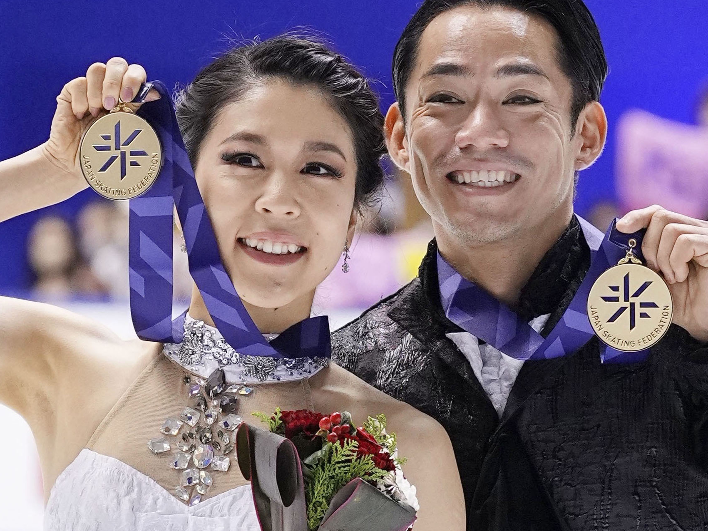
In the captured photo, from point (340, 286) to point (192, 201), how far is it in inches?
186

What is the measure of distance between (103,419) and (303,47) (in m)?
1.02

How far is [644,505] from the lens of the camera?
4.77 meters

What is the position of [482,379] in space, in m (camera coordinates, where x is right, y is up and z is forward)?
(0.32, -0.28, 4.99)

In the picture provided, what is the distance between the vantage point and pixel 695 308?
14.8 ft

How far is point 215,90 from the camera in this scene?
4.76m

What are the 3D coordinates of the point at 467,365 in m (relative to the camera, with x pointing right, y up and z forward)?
(0.28, -0.24, 4.93)

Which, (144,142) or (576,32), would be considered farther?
(576,32)

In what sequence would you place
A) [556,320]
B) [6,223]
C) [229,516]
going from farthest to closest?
[6,223] → [556,320] → [229,516]

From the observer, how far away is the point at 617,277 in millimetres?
4316

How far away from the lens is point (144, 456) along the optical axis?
4.29 meters

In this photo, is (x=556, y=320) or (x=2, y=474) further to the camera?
(x=2, y=474)

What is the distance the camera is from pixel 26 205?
4.43 m

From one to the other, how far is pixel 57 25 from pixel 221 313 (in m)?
4.27

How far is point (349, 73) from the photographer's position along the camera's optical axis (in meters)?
4.86

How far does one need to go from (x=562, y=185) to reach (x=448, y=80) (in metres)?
0.42

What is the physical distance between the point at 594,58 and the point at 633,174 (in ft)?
12.1

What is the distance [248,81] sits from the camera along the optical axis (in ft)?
15.4

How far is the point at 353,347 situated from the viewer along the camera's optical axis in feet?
17.1

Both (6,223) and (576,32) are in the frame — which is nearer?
(576,32)

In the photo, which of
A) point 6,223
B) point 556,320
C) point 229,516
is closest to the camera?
point 229,516

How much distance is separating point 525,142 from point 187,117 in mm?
813

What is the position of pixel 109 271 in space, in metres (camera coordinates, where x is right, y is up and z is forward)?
(-1.13, -0.03, 9.42)
